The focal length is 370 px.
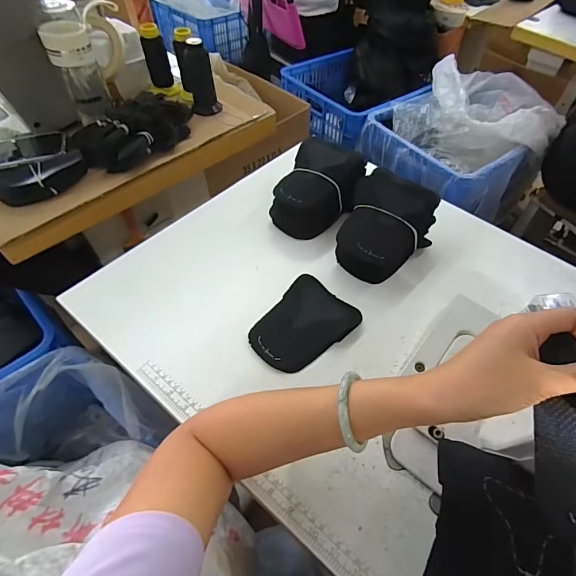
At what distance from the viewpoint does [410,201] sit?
0.498 metres

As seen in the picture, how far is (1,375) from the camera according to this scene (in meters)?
0.635

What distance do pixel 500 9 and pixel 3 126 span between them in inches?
60.25

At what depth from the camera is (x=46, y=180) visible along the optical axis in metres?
0.590

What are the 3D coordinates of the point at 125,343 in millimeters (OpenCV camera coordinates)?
(-195, 67, 473)

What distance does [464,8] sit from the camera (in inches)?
48.68

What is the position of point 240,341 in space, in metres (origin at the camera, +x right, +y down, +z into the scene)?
(-0.056, 0.067, 0.468)

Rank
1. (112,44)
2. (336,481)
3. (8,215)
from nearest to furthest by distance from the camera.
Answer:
1. (336,481)
2. (8,215)
3. (112,44)

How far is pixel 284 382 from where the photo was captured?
43.9cm

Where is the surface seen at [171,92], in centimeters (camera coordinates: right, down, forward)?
(-23.7, -40.6, 78.8)

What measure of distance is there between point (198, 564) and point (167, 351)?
0.850ft

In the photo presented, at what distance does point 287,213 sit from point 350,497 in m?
0.387

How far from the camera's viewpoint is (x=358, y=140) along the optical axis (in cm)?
118.5

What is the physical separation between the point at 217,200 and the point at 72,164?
0.230 meters

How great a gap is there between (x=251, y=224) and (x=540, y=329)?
435mm

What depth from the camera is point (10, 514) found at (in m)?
0.426

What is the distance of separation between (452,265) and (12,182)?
673 millimetres

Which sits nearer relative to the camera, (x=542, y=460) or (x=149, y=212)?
(x=542, y=460)

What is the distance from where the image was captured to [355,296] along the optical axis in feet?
1.672

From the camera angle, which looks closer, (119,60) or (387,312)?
(387,312)

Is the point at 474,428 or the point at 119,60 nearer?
the point at 474,428

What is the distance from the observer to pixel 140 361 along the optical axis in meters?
0.457

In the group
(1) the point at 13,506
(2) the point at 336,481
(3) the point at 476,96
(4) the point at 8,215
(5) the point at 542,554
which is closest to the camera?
(5) the point at 542,554
